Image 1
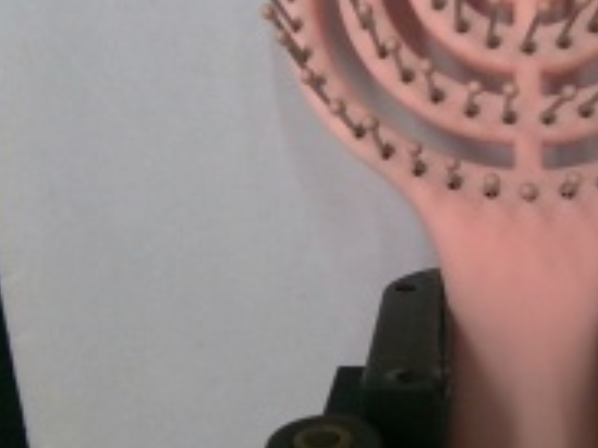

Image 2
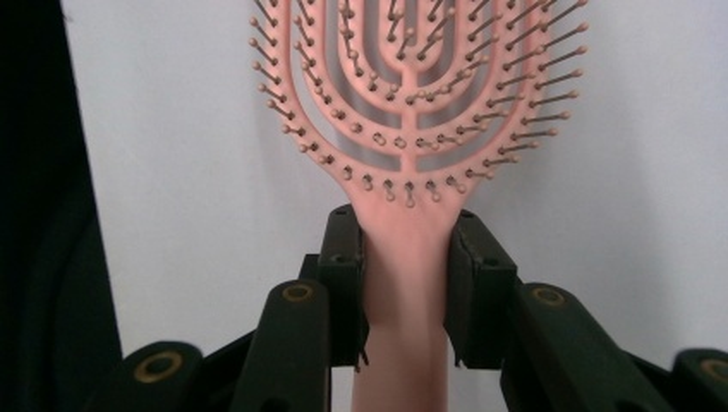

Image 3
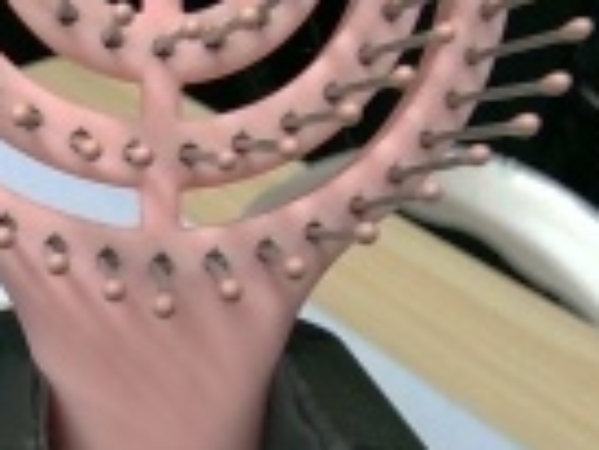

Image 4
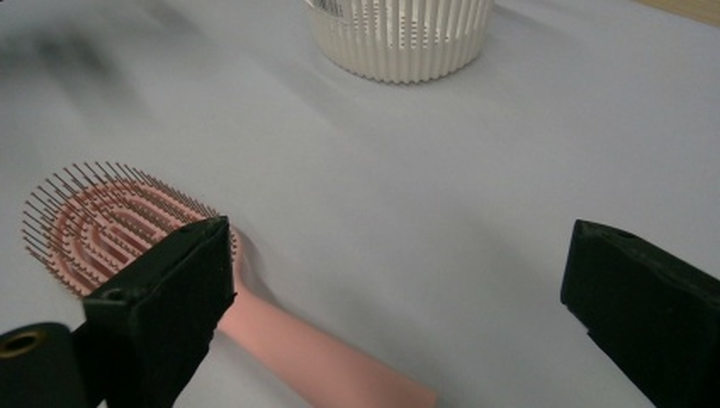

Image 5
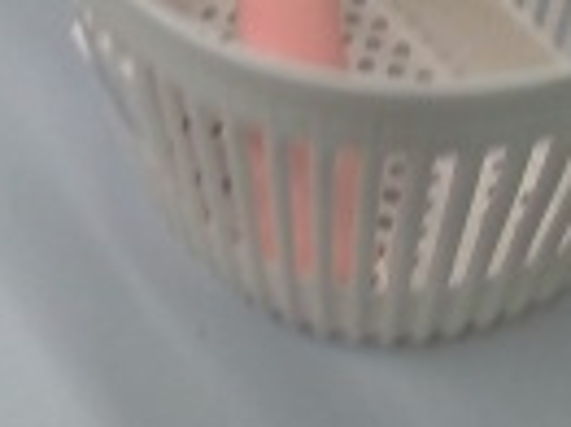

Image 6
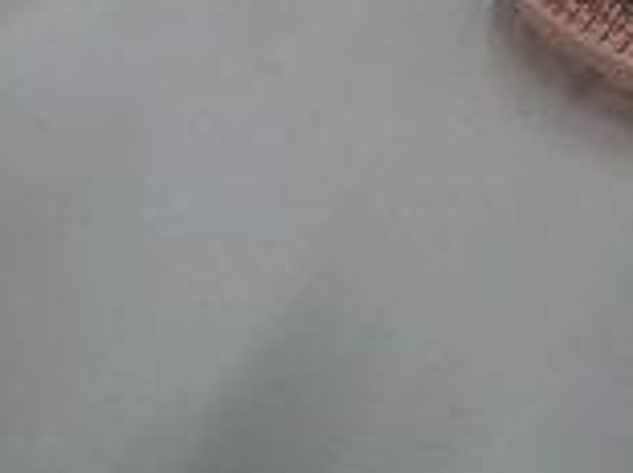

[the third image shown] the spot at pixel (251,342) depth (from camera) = 0.085 m
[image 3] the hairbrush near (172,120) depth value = 0.081 m
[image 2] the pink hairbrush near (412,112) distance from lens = 0.080 m
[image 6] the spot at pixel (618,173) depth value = 0.234 m
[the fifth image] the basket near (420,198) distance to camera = 0.178 m
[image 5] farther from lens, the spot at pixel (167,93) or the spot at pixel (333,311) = the spot at pixel (333,311)
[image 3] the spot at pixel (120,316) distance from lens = 0.081 m
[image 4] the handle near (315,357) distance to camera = 0.151 m
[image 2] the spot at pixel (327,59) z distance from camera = 0.080 m
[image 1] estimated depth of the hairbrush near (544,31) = 0.074 m
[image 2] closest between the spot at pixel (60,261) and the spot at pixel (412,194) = the spot at pixel (412,194)
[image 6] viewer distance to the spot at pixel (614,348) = 0.205 m
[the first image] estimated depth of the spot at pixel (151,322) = 0.122 m
